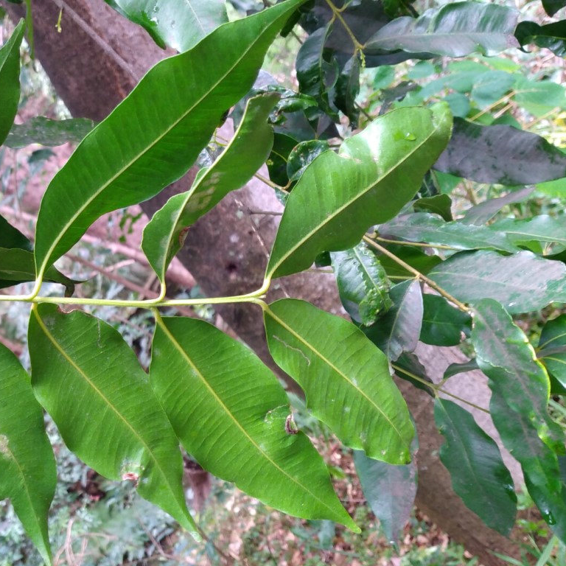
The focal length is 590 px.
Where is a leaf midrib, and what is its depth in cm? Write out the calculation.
Pixel: (139, 155)
Opposite edges: (37, 273), (279, 18)
Apparent size = sqrt((279 - 37)^2 + (273 - 18)^2) = 352 px
Physical size ≈ 8.6 cm
Distance = focal length * physical size / apparent size = 590 * 8.6 / 352 = 14.4 cm
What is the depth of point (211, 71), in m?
0.126
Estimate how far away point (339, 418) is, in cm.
15.0
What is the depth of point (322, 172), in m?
0.140
